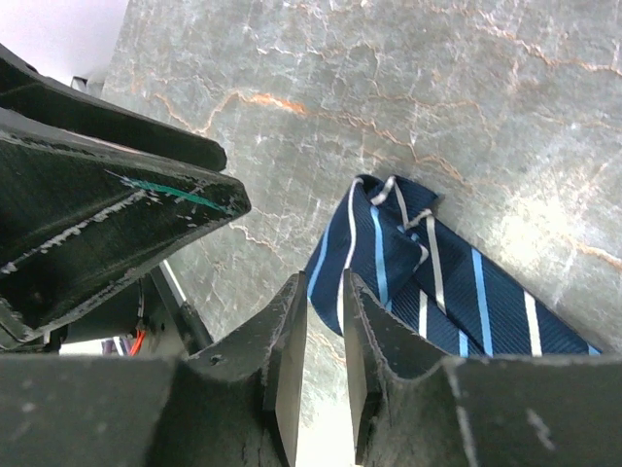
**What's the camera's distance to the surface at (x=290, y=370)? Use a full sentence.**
Looking through the camera, the surface at (x=290, y=370) is about 3.7 in away.

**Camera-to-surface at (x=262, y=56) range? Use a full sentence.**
The image puts the surface at (x=262, y=56) at a depth of 10.5 in.

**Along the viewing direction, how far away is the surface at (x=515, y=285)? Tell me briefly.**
The surface at (x=515, y=285) is at a depth of 6.1 in.

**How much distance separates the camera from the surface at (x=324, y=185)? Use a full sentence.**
Seen from the camera, the surface at (x=324, y=185) lies at a depth of 8.9 in.

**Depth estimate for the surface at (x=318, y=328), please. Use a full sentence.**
Relative to the camera, the surface at (x=318, y=328) sits at a depth of 8.9 in.

